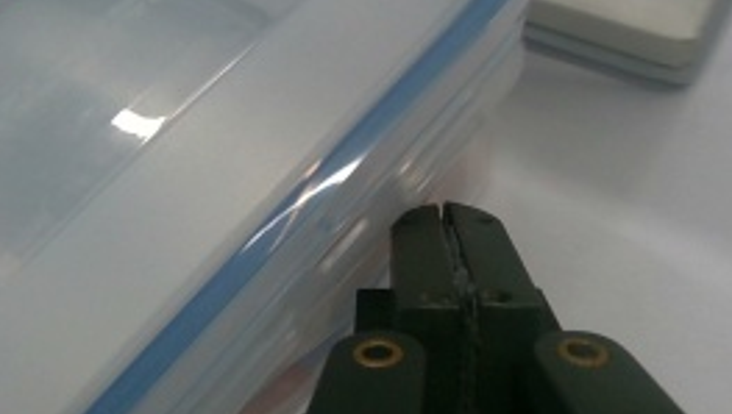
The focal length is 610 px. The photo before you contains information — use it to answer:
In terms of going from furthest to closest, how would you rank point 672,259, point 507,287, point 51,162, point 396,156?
point 51,162 → point 672,259 → point 396,156 → point 507,287

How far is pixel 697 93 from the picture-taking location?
0.154m

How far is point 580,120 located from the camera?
0.513 feet

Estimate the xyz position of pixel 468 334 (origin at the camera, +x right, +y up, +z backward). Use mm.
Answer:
(13, -16, -77)

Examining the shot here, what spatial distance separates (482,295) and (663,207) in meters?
0.086

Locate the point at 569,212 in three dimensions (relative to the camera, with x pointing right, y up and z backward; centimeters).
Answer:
(4.9, -0.1, -14.5)

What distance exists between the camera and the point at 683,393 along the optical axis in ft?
0.400

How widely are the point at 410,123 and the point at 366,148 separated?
0.013 meters

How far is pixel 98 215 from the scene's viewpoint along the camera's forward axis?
0.141 metres

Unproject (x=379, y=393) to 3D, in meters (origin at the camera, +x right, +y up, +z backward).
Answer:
(0.002, -0.020, -0.064)

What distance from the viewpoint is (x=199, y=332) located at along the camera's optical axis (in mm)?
88

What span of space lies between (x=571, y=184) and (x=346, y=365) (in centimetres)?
9.9

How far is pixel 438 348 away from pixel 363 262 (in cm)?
3.7

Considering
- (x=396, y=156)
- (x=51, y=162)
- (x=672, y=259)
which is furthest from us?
(x=51, y=162)

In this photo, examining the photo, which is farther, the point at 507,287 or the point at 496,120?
the point at 496,120

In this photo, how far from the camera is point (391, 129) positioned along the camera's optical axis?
0.103 metres

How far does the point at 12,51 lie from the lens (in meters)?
0.176

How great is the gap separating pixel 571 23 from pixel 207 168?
0.329 feet

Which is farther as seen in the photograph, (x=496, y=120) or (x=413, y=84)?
(x=496, y=120)

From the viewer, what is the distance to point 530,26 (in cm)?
16.6

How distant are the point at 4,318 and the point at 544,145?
13.0 centimetres

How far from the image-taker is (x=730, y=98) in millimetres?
151

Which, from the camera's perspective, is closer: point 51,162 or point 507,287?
point 507,287
